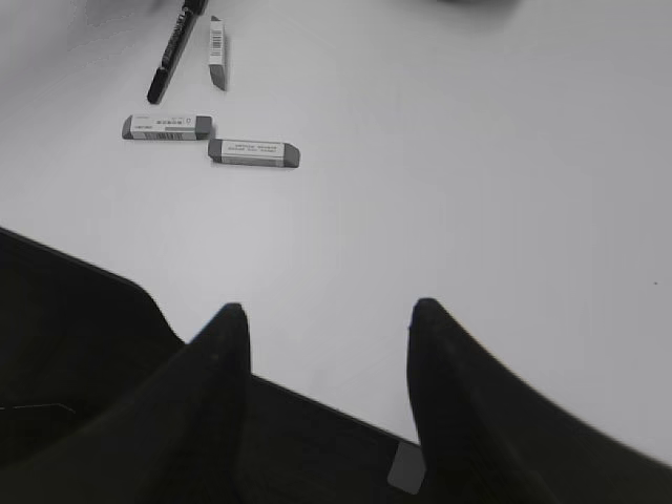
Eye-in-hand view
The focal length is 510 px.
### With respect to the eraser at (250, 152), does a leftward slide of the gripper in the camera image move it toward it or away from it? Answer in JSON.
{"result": "toward it"}

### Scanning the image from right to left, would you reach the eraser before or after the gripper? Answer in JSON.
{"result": "after"}

